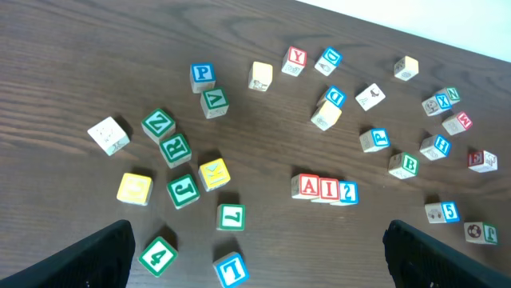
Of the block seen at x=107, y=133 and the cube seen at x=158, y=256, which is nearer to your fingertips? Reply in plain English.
The cube, it's closer.

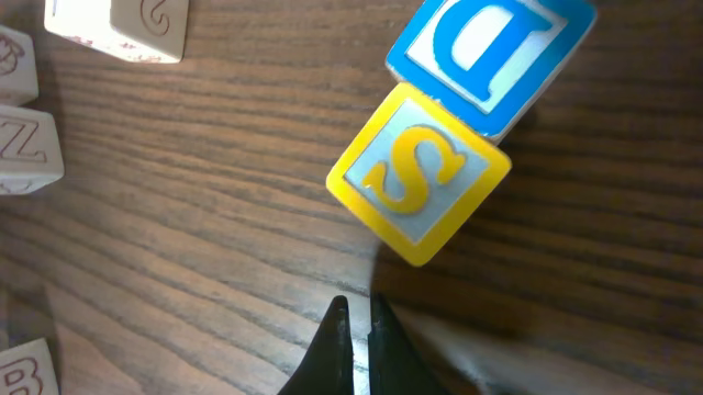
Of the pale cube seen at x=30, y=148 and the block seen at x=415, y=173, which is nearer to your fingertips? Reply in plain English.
The block, it's closer.

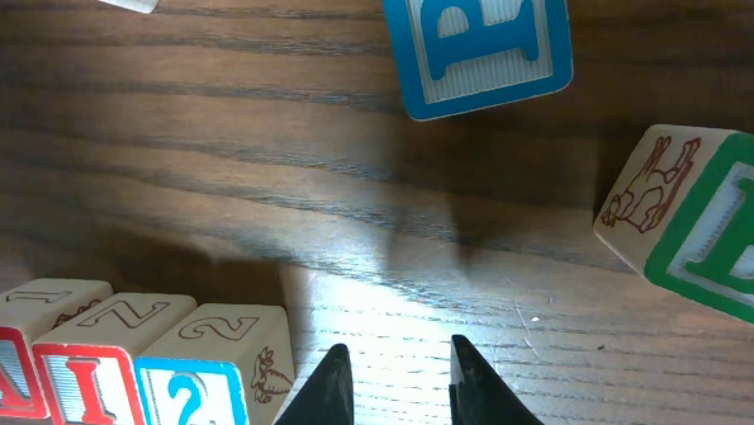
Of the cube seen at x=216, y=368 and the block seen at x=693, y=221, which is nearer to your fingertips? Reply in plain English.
The cube, it's closer.

